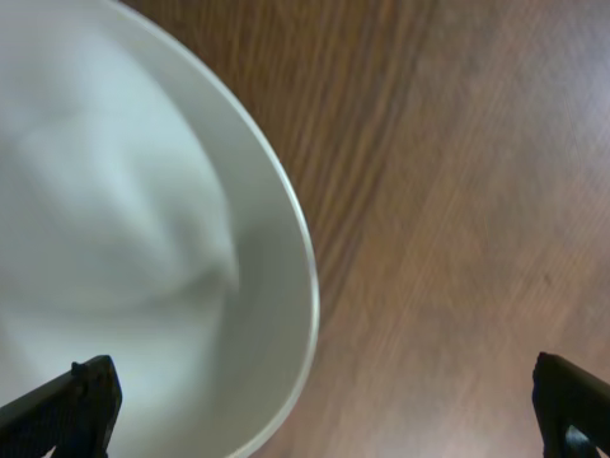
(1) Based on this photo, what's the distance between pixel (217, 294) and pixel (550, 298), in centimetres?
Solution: 15.0 cm.
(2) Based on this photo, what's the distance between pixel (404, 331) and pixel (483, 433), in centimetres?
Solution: 7.3 cm.
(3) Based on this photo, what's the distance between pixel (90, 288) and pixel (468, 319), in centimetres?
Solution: 18.0 cm.
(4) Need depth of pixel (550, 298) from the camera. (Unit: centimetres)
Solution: 17.7 cm.
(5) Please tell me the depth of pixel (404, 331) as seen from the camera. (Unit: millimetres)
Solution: 191 mm.
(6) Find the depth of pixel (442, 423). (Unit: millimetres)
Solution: 207 mm.
